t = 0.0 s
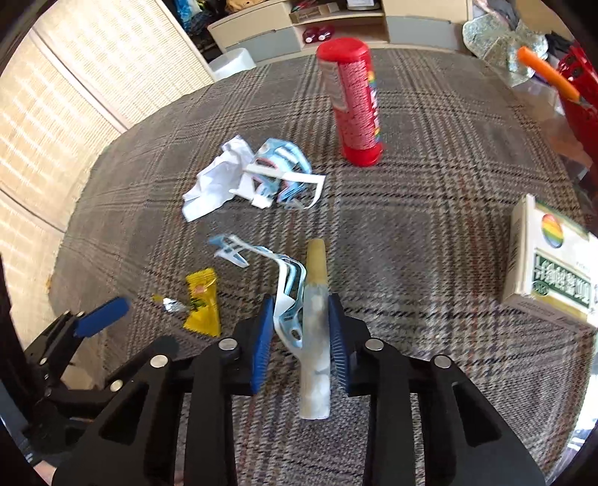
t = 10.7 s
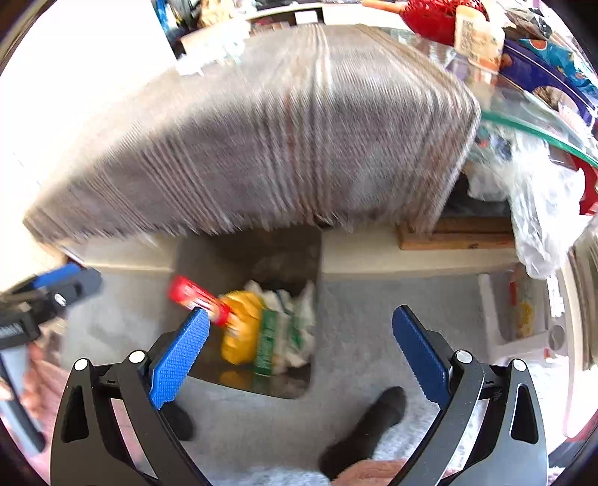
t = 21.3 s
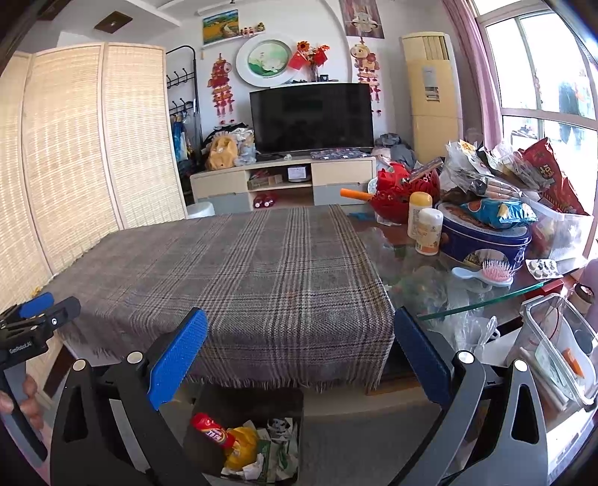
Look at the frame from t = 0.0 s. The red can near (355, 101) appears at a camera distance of 0.107m.
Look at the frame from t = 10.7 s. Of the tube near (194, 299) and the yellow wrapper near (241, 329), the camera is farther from the yellow wrapper.
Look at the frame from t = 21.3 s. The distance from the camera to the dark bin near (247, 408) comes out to 0.437m.
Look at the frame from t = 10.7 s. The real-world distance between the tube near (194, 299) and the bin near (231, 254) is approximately 0.147m.
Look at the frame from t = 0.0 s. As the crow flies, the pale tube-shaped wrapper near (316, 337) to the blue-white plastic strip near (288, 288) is 0.033m.
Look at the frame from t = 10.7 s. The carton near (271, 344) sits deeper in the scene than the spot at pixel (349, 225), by 0.069m.
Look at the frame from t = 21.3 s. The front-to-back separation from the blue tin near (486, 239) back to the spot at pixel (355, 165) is 1.285m.
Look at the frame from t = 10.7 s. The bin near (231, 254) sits 0.401m from the camera.
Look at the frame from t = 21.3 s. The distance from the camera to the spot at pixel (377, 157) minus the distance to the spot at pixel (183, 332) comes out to 1.626m.
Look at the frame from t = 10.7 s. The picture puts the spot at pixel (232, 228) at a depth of 0.279m.
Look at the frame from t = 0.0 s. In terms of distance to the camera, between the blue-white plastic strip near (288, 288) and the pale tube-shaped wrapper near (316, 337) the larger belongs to the blue-white plastic strip.
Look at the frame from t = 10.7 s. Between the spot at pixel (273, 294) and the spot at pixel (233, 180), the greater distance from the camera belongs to the spot at pixel (273, 294).
